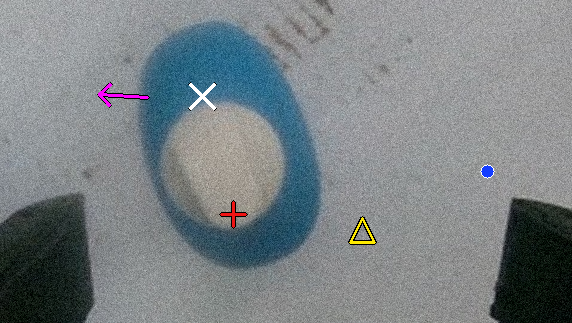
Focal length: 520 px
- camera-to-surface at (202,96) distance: 14.2 centimetres.
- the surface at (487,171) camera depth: 32.6 centimetres.
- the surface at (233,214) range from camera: 12.7 centimetres.
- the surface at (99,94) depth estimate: 32.0 centimetres.
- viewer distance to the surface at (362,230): 32.5 centimetres.
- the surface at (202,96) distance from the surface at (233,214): 3.6 centimetres.
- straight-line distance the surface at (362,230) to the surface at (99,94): 18.5 centimetres.
